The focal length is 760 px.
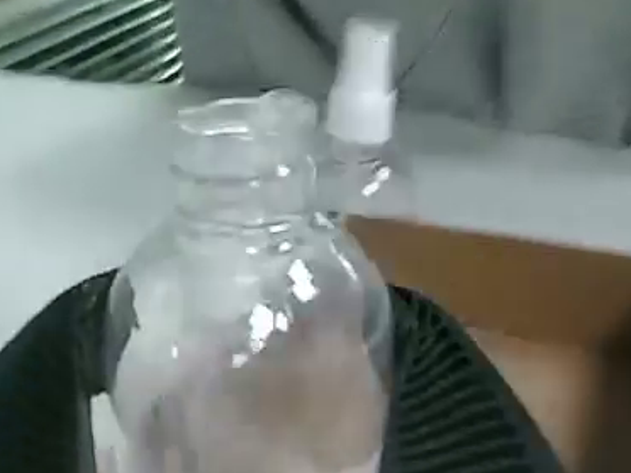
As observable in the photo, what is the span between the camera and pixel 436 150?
500 millimetres

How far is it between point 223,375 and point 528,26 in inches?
13.60

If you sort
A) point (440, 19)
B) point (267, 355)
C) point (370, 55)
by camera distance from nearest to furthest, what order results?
point (267, 355)
point (370, 55)
point (440, 19)

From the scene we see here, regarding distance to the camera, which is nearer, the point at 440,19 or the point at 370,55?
the point at 370,55

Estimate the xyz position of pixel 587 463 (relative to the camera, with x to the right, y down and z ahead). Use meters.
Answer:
(0.098, 0.081, 0.290)

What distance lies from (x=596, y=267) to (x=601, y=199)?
0.444 ft

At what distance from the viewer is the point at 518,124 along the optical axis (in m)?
0.493

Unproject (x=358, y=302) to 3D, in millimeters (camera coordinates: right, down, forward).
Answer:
(6, 10, 116)

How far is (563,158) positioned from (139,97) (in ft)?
1.129

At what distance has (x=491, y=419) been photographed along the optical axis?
9.7 centimetres

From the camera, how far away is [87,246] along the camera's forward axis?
44.6 cm

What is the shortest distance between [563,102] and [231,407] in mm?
391

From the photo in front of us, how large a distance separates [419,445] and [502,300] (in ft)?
0.836

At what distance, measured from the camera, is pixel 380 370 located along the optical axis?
0.118m

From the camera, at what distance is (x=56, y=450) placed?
0.089 meters

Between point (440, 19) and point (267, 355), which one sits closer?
point (267, 355)

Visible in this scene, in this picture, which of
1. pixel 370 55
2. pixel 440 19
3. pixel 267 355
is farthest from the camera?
pixel 440 19

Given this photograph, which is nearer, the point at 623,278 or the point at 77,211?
the point at 623,278

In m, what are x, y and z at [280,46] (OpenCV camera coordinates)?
(-0.023, -0.128, 0.509)

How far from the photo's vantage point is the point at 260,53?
529 millimetres

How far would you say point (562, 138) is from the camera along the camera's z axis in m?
0.495

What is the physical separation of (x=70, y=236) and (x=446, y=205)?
226 millimetres

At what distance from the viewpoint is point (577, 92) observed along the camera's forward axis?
442 mm
